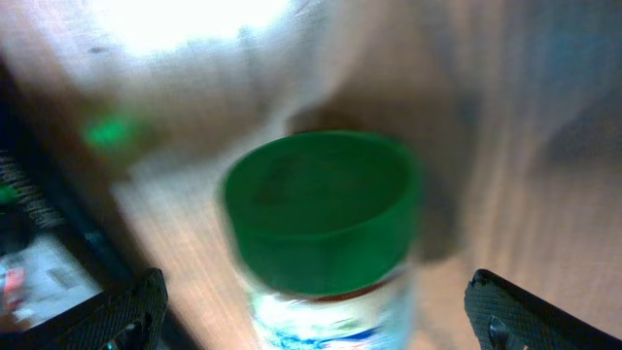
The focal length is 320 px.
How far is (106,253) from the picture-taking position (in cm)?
18.9

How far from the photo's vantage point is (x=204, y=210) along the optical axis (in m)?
0.17

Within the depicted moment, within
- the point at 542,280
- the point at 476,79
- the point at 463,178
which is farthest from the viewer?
the point at 542,280

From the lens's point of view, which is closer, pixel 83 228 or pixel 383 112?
pixel 383 112

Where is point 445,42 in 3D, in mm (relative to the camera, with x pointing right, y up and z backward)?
(46, 47, -110)

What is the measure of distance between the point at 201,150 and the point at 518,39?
13.5cm

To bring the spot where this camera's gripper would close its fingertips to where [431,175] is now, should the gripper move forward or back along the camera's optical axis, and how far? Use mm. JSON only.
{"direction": "forward", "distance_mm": 43}

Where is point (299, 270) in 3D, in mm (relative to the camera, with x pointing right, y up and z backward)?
(-4, -27, -88)

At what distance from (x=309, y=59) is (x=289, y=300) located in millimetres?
86

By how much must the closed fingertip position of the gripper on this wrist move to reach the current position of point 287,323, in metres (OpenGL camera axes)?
(-0.007, -0.012, -0.002)

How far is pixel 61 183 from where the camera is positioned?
0.555ft

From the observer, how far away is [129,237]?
0.627ft

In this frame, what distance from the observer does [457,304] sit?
0.18m

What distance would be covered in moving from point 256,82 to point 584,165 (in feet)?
0.45

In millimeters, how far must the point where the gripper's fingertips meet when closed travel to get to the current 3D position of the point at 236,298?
132

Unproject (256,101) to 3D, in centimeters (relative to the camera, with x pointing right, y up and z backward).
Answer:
(-2.4, 3.1, -13.3)

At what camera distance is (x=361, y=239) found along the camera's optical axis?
88 millimetres

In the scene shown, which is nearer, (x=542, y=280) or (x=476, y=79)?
(x=476, y=79)

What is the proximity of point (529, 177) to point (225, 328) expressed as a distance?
213 millimetres

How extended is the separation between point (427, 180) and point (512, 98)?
45 mm

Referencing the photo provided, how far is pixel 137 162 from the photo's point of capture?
0.16 metres

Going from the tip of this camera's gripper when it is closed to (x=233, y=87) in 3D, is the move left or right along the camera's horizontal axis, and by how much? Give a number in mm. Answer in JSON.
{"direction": "left", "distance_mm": 32}

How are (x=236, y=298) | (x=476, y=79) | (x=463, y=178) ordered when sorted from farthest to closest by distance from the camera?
1. (x=236, y=298)
2. (x=463, y=178)
3. (x=476, y=79)

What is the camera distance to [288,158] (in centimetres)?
11.4

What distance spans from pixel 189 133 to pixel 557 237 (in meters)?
0.18

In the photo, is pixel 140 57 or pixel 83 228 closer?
pixel 140 57

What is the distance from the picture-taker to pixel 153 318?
0.301 feet
